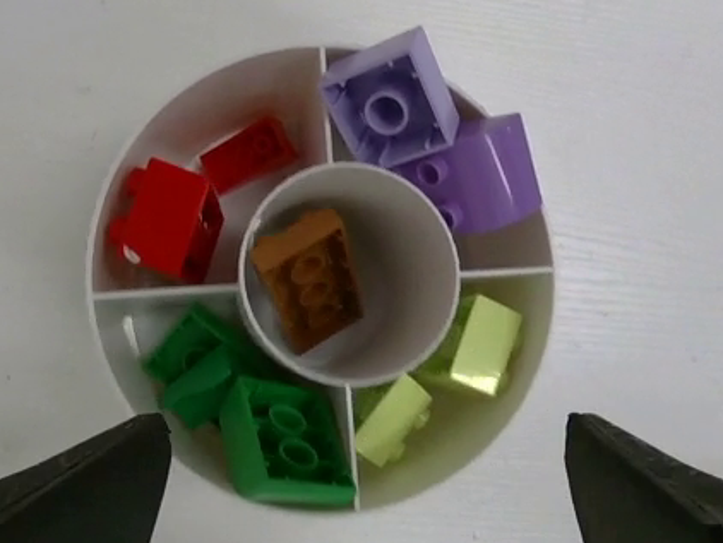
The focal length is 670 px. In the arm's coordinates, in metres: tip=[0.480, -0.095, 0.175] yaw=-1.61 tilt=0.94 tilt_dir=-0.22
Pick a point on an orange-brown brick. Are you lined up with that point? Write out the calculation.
Orange-brown brick: pixel (302, 261)
Spot straight below the gripper: (312, 409)
Gap right in the image ≈ -0.006 m
Gap up in the image ≈ 0.048 m
Image right, in the arm's axes = (cos(yaw), sin(yaw)) = (cos(-1.61), sin(-1.61)) = (-0.039, -0.999)
Image up, in the arm's axes = (-sin(yaw), cos(yaw)) = (0.999, -0.039)
Move = gap right * image right + gap up * image up = -0.006 * (-0.039, -0.999) + 0.048 * (0.999, -0.039) = (0.048, 0.004) m
Target = tip + move = (0.480, -0.095) + (0.048, 0.004) = (0.528, -0.091) m
Length of the move = sqrt(0.048^2 + 0.004^2) = 0.048 m
Lined up (within 0.02 m)? 0.048 >= 0.02, so no
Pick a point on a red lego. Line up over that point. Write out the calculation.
Red lego: pixel (259, 149)
Spot straight below the gripper: (312, 409)
Gap right in the image ≈ -0.017 m
Gap up in the image ≈ 0.096 m
Image right, in the arm's axes = (cos(yaw), sin(yaw)) = (cos(-1.61), sin(-1.61)) = (-0.039, -0.999)
Image up, in the arm's axes = (-sin(yaw), cos(yaw)) = (0.999, -0.039)
Move = gap right * image right + gap up * image up = -0.017 * (-0.039, -0.999) + 0.096 * (0.999, -0.039) = (0.097, 0.013) m
Target = tip + move = (0.480, -0.095) + (0.097, 0.013) = (0.577, -0.082) m
Length of the move = sqrt(0.097^2 + 0.013^2) = 0.098 m
Lined up before moving (within 0.02 m)? 0.098 >= 0.02, so no
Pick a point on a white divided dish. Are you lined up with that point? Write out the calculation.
White divided dish: pixel (504, 264)
Spot straight below the gripper: (312, 409)
Gap right in the image ≈ 0.066 m
Gap up in the image ≈ 0.051 m
Image right, in the arm's axes = (cos(yaw), sin(yaw)) = (cos(-1.61), sin(-1.61)) = (-0.039, -0.999)
Image up, in the arm's axes = (-sin(yaw), cos(yaw)) = (0.999, -0.039)
Move = gap right * image right + gap up * image up = 0.066 * (-0.039, -0.999) + 0.051 * (0.999, -0.039) = (0.048, -0.068) m
Target = tip + move = (0.480, -0.095) + (0.048, -0.068) = (0.528, -0.163) m
Length of the move = sqrt(0.048^2 + (-0.068)^2) = 0.083 m
Lined up (within 0.02 m)? 0.083 >= 0.02, so no
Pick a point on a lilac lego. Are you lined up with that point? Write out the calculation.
Lilac lego: pixel (386, 93)
Spot straight below the gripper: (312, 409)
Gap right in the image ≈ 0.016 m
Gap up in the image ≈ 0.095 m
Image right, in the arm's axes = (cos(yaw), sin(yaw)) = (cos(-1.61), sin(-1.61)) = (-0.039, -0.999)
Image up, in the arm's axes = (-sin(yaw), cos(yaw)) = (0.999, -0.039)
Move = gap right * image right + gap up * image up = 0.016 * (-0.039, -0.999) + 0.095 * (0.999, -0.039) = (0.094, -0.020) m
Target = tip + move = (0.480, -0.095) + (0.094, -0.020) = (0.574, -0.115) m
Length of the move = sqrt(0.094^2 + (-0.020)^2) = 0.096 m
Lined up (within 0.02 m)? 0.096 >= 0.02, so no
